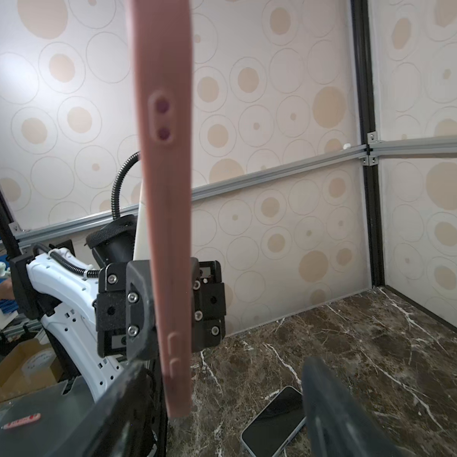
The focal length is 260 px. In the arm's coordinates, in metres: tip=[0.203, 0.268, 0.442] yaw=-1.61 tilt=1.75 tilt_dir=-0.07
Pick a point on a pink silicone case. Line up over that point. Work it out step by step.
Pink silicone case: at (160, 29)
Going straight down, the gripper lands: below the picture
Error right in the picture ≈ 0.007 m
Error up in the picture ≈ -0.026 m (measured parallel to the ground, though from here the point appears above the landing spot)
Picture right, in the arm's axes = (cos(yaw), sin(yaw)) = (cos(-1.61), sin(-1.61)) = (-0.039, -0.999)
Picture up, in the arm's axes = (-sin(yaw), cos(yaw)) = (0.999, -0.039)
Move = error right * picture right + error up * picture up = 0.007 * (-0.039, -0.999) + (-0.026) * (0.999, -0.039) = (-0.026, -0.006) m
Goal = tip + move = (0.203, 0.268) + (-0.026, -0.006) = (0.177, 0.262) m
Length of the move = sqrt((-0.026)^2 + (-0.006)^2) = 0.027 m
Lined up before the move (within 0.02 m)? 0.027 >= 0.02, so no
